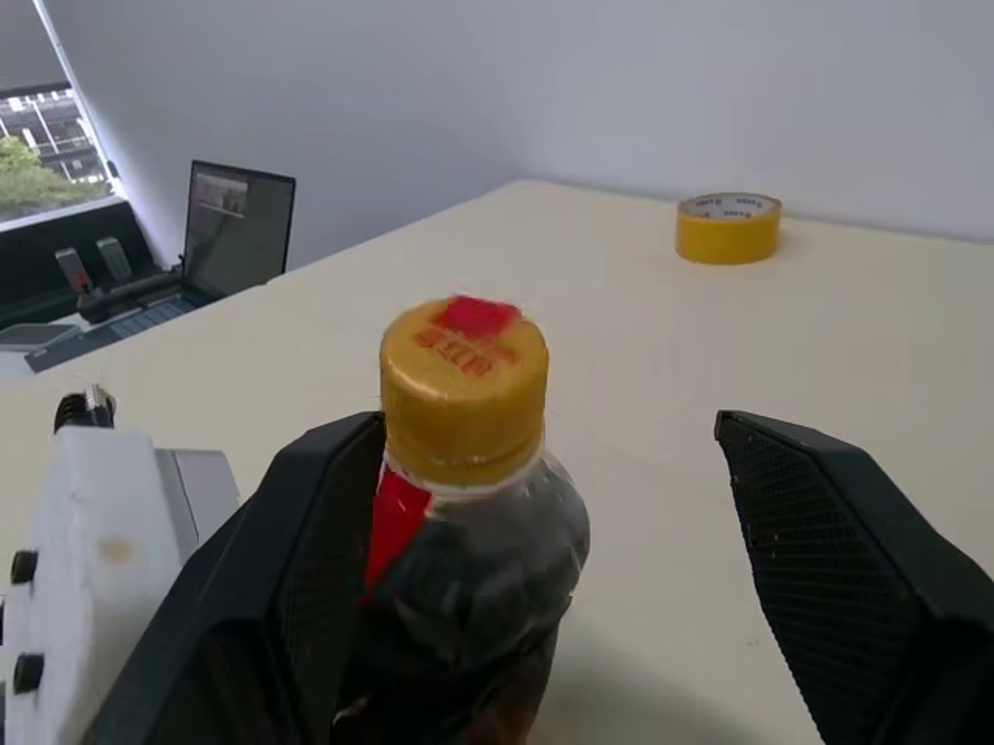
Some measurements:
Prompt: What's the 3D distance the yellowish cap to the open laptop? A rough figure will do. Say it as you would aloud.
Response: ninety-four centimetres

Prompt: Estimate the distance between the camera and the open laptop. A rough figure will do. Say it as you would aloud.
Response: ninety-two centimetres

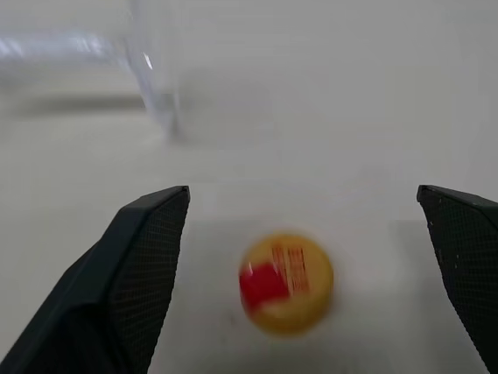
Prompt: Estimate the distance between the camera and the yellow cap. A rough figure will do. Say it as you would aloud.
Response: ten centimetres

